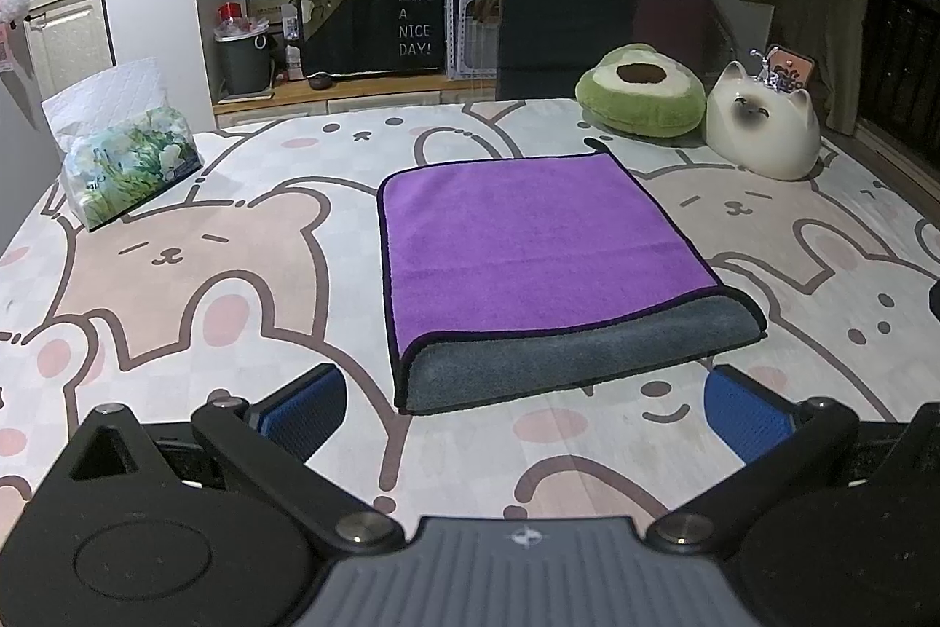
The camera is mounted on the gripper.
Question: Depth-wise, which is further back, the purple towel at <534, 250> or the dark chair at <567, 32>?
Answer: Ranking the purple towel at <534, 250> and the dark chair at <567, 32> by depth, the farther comes out as the dark chair.

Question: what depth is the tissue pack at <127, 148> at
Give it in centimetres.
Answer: Along the camera's viewing axis, the tissue pack at <127, 148> is 51.2 centimetres out.

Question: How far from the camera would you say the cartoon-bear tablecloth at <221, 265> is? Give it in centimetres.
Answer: The range from the camera to the cartoon-bear tablecloth at <221, 265> is 46.4 centimetres.

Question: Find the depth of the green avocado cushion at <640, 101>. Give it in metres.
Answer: From where the picture was taken, the green avocado cushion at <640, 101> is about 0.676 metres away.

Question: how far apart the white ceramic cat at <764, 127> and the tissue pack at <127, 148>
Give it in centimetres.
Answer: Measured point to point, the white ceramic cat at <764, 127> and the tissue pack at <127, 148> are 78.9 centimetres apart.

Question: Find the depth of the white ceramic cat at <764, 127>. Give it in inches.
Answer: The camera sees the white ceramic cat at <764, 127> at a depth of 25.2 inches.

